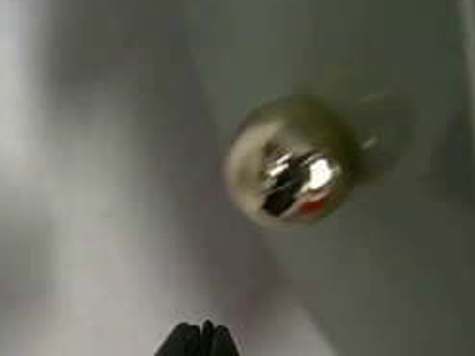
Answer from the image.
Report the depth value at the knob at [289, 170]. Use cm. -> around 13.1 centimeters
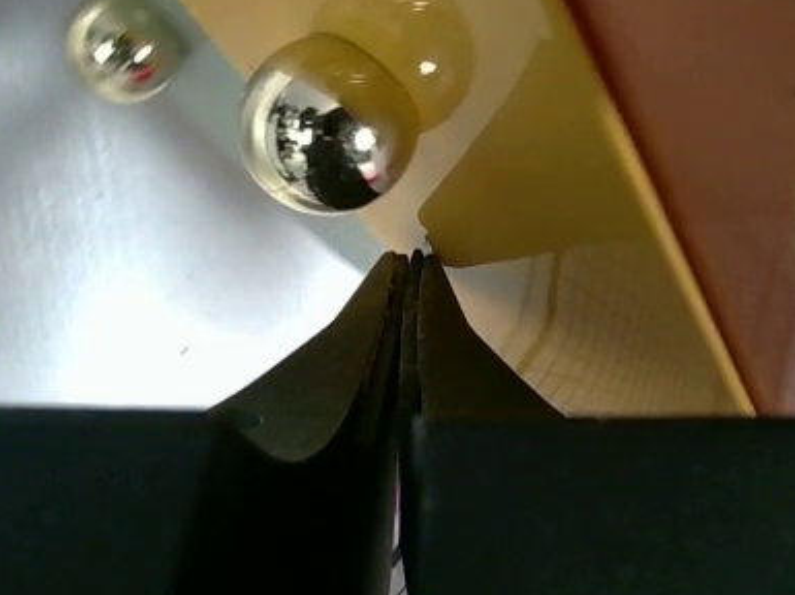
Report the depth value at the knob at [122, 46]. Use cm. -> around 19.8 centimeters
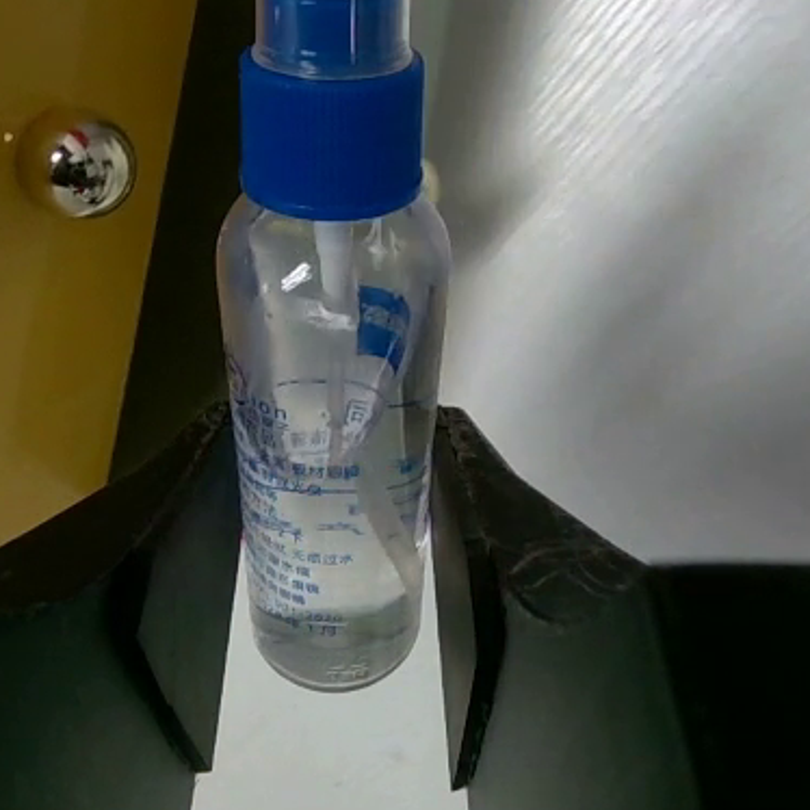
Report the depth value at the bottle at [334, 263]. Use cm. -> around 10.6 centimeters
